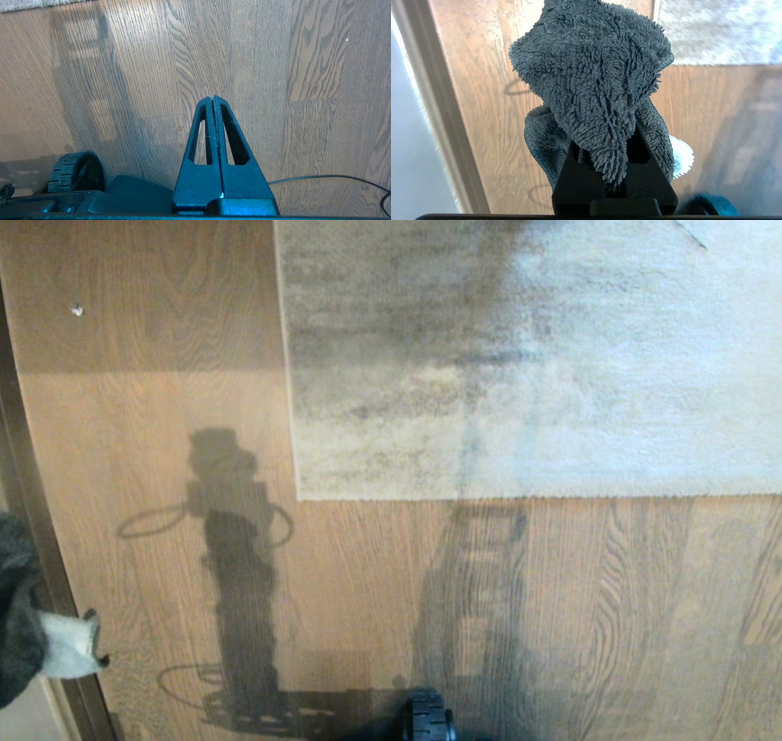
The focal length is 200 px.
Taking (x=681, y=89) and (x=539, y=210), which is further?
(x=539, y=210)

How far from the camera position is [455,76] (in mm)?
397

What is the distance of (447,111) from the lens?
388mm

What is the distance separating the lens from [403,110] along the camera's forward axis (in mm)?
307

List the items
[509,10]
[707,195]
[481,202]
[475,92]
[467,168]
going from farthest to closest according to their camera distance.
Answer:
[707,195], [481,202], [467,168], [475,92], [509,10]

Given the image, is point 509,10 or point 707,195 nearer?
point 509,10

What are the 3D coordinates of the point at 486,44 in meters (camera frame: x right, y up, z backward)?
(-0.188, 0.129, -0.376)

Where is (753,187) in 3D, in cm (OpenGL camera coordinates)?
(47.1, -20.5, -55.7)

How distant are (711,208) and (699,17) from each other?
17.15 inches

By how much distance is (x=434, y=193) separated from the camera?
14.73 inches

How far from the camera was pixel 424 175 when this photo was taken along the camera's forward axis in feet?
1.15

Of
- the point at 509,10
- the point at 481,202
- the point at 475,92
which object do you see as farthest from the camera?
the point at 481,202

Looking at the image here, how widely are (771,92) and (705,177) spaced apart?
258 millimetres

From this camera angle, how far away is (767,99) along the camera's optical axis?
45.0 cm

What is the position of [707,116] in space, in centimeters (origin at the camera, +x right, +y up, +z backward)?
(28.4, -0.7, -46.3)

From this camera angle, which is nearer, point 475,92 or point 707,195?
point 475,92

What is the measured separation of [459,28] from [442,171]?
0.28 metres

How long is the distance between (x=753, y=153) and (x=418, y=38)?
762 mm

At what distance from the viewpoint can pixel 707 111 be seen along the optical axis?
1.502 ft

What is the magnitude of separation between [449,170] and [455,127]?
0.288 ft

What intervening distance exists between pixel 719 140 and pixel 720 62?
201 millimetres

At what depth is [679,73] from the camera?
0.42 meters

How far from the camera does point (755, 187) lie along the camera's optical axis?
558 mm
